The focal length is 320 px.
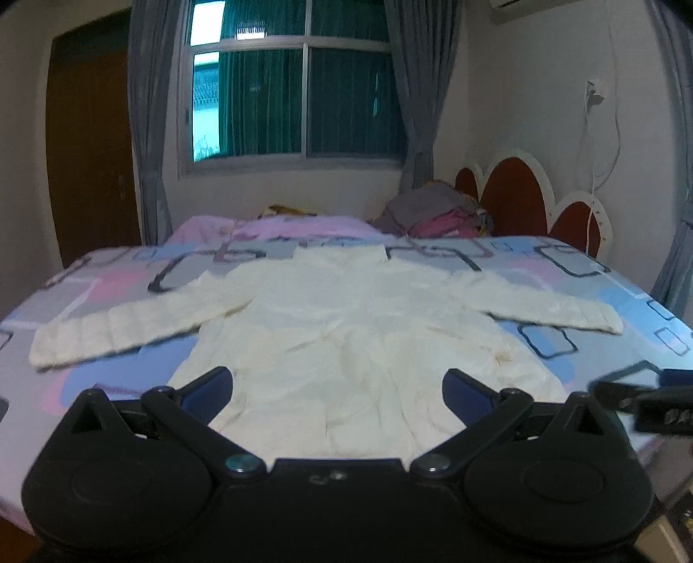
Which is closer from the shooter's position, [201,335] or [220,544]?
[220,544]

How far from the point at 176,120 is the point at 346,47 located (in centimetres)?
126.9

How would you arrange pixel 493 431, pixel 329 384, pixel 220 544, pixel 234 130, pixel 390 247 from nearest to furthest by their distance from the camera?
pixel 220 544 → pixel 493 431 → pixel 329 384 → pixel 390 247 → pixel 234 130

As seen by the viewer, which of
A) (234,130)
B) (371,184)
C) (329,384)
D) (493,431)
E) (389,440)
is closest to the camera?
(493,431)

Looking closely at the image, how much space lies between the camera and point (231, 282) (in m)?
0.625

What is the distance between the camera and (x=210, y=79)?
5.624ft

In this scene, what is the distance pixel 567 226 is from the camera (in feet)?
4.070

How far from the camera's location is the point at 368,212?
7.386 ft

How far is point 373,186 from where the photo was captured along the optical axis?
7.203ft

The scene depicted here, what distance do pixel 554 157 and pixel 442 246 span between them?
102.4cm

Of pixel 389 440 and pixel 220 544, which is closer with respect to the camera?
pixel 220 544

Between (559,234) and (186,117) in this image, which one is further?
(186,117)

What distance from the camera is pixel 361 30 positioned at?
68.62 inches

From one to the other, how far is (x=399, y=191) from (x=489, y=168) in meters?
0.686

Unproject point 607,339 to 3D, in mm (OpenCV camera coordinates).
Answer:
(546, 90, 495)

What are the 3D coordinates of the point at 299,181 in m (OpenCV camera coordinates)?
(-0.285, -0.774, 2.085)

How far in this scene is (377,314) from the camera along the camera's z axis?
0.519m

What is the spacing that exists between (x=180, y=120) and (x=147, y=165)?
379 millimetres

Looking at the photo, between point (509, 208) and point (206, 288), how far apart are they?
1.702 m

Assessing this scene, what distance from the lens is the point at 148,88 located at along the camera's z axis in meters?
1.452

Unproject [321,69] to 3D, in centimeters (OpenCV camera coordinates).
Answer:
(-13.9, -155.8, 184.2)

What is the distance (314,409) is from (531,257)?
2.911ft

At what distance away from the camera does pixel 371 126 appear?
2068 millimetres
